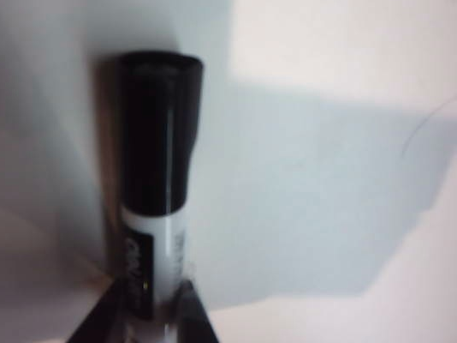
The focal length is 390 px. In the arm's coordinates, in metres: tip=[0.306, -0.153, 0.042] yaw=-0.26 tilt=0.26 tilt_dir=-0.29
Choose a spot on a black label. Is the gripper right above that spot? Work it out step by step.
Black label: pixel (138, 243)
Spot straight below the gripper: (152, 294)
Gap right in the picture ≈ -0.003 m
Gap up in the picture ≈ 0.018 m
Picture right, in the arm's axes = (cos(yaw), sin(yaw)) = (cos(-0.26), sin(-0.26)) = (0.966, -0.257)
Picture up, in the arm's axes = (-sin(yaw), cos(yaw)) = (0.257, 0.966)
Move = gap right × picture right + gap up × picture up = -0.003 × (0.966, -0.257) + 0.018 × (0.257, 0.966) = (0.002, 0.018) m
Target = tip + move = (0.306, -0.153) + (0.002, 0.018) = (0.308, -0.135) m
Length of the move = √(0.002² + 0.018²) = 0.018 m
Lined up (within 0.02 m)? 0.018 < 0.02, so yes
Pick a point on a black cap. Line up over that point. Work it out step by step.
Black cap: pixel (161, 81)
Spot straight below the gripper: (152, 294)
Gap right in the picture ≈ 0.002 m
Gap up in the picture ≈ 0.054 m
Picture right, in the arm's axes = (cos(yaw), sin(yaw)) = (cos(-0.26), sin(-0.26)) = (0.966, -0.257)
Picture up, in the arm's axes = (-sin(yaw), cos(yaw)) = (0.257, 0.966)
Move = gap right × picture right + gap up × picture up = 0.002 × (0.966, -0.257) + 0.054 × (0.257, 0.966) = (0.016, 0.052) m
Target = tip + move = (0.306, -0.153) + (0.016, 0.052) = (0.322, -0.101) m
Length of the move = √(0.016² + 0.052²) = 0.054 m
Already lined up (within 0.02 m)? 0.054 ≥ 0.02, so no
